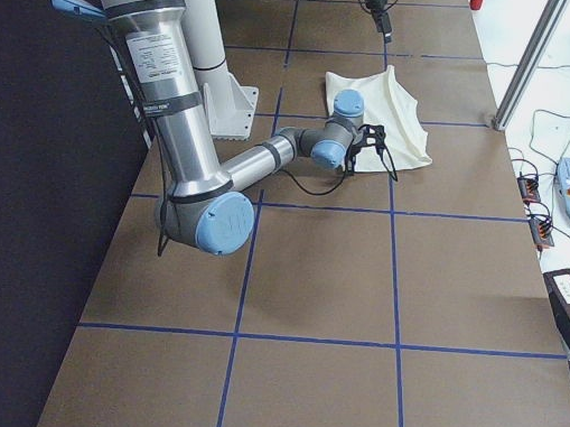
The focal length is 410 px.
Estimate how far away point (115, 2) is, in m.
0.570
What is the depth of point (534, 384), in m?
0.955
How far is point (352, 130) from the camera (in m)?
1.015
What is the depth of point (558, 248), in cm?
128.2
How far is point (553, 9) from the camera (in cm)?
108.9
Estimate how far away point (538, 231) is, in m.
1.280
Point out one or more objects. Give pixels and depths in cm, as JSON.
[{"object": "black power strip", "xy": [541, 228], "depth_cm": 128.0}]
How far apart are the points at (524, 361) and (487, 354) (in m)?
0.085
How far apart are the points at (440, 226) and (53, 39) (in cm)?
107.8
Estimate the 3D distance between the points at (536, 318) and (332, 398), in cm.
55.5
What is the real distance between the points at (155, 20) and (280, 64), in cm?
111.7
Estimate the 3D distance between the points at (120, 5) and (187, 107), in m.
0.159
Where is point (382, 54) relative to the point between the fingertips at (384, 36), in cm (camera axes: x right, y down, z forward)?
3.9, -5.2, 28.5
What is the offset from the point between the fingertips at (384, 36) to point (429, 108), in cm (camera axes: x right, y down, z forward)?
17.8, 22.2, 8.8
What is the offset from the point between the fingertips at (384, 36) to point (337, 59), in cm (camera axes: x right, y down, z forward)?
-14.7, -2.2, 26.7
